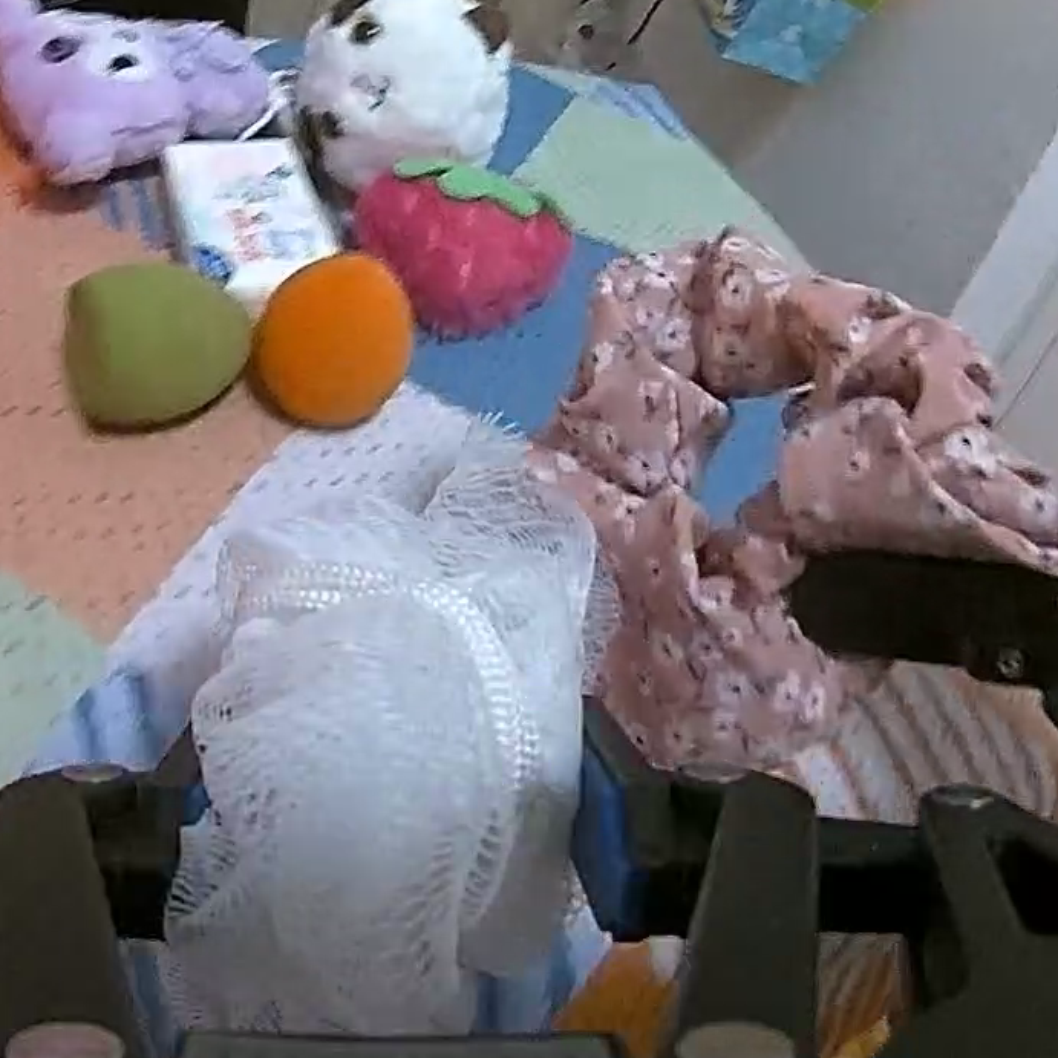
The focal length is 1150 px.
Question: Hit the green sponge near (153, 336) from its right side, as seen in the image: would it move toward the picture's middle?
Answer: No

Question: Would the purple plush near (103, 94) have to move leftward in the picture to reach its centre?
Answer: No

